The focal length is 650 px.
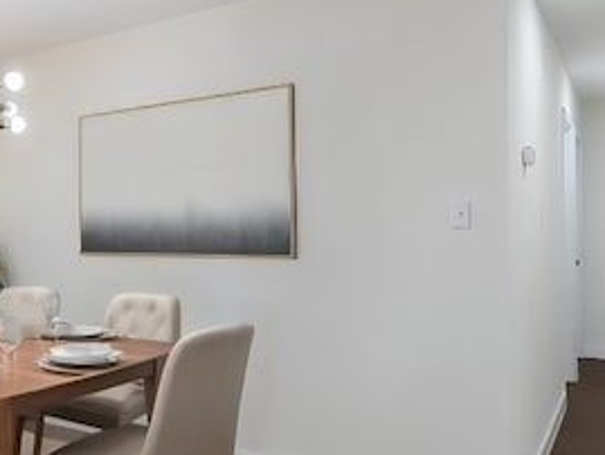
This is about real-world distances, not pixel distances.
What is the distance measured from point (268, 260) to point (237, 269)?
7.5 inches

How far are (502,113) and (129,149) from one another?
1.94m

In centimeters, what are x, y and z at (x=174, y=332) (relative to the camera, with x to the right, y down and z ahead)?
(-61, 49, 302)

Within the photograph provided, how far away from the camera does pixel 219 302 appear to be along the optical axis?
3.49m

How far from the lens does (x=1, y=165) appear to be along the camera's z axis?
13.7ft

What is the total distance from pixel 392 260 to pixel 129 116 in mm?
1708

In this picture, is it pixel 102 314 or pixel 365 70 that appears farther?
pixel 102 314

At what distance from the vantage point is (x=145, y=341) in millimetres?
2683

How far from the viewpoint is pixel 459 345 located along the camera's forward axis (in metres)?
3.01

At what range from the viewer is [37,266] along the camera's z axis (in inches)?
159

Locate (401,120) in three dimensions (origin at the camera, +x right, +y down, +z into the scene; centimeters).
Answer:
(40, -48, 313)

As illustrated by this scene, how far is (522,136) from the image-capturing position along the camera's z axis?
3.35m

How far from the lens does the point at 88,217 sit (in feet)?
12.6

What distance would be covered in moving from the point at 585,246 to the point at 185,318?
459cm

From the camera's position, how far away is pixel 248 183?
340 centimetres

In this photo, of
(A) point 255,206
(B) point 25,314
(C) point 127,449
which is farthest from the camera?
(A) point 255,206

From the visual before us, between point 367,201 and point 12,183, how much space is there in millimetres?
2443

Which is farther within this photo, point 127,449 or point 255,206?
point 255,206

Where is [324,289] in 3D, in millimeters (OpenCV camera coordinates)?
(78, 300, 3261)

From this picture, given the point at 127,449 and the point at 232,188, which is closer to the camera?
the point at 127,449

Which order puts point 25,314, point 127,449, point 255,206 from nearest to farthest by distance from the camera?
point 127,449
point 25,314
point 255,206

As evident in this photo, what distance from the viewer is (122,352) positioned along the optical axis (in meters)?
2.33

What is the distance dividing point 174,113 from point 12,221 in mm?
1493
